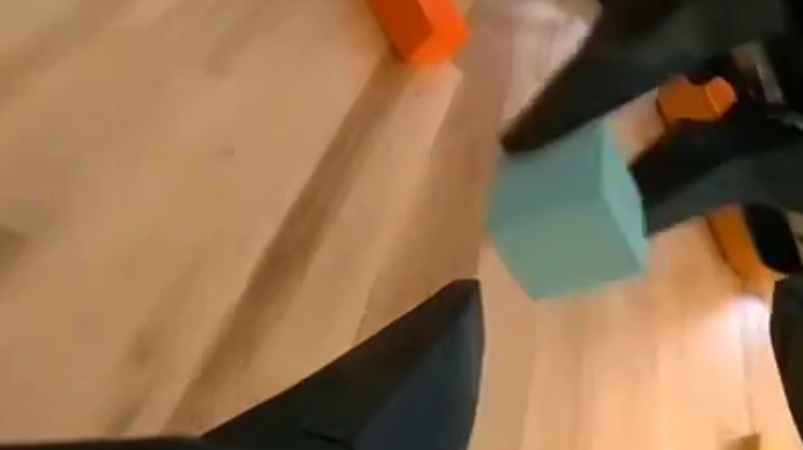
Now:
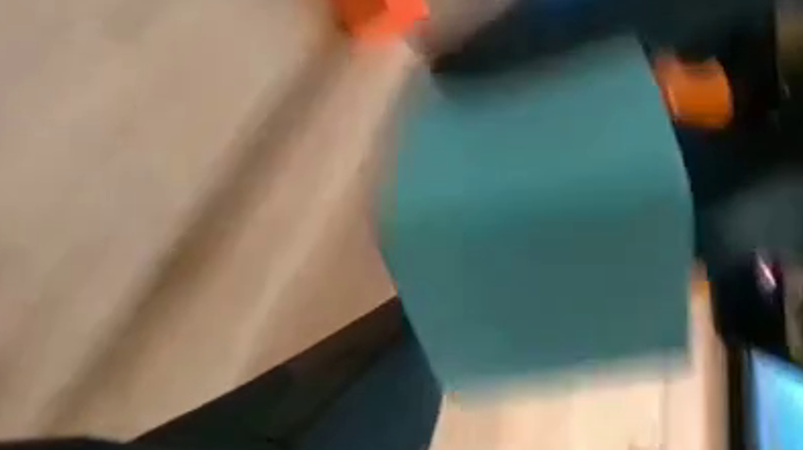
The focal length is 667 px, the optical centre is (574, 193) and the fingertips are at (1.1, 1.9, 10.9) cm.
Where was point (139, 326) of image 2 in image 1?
[258, 308]
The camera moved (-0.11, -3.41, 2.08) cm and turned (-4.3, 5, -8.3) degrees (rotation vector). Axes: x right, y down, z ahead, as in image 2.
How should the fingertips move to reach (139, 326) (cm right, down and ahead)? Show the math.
Match in image 1: (258, 308)
Lens distortion: small
Without the rotation = (258, 308) rotated by (4.3, -5, 8.3) degrees = (176, 209)
Disparity in y = 209 - 326 = -117 px
Pixels from centre = 209 - 193 = 16 px
Depth = (focal length * move down - pixels from centre * move ahead) / disparity = (667 * (-3.41) - 16 * 2.08) / (-117) = (-2274.47 - 33.28) / (-117) = -2307.75 / (-117) = 19.7 cm
Right of the camera: about -13.0 cm
Down from the camera: about 4.0 cm
From the fingertips = (right, down, depth) - fingertips = (-13.0, 4.0, 19.7) - (1.1, 1.9, 10.9) = (-14.1, 2.1, 8.8) cm
Would closing now pinch that exact spot? no
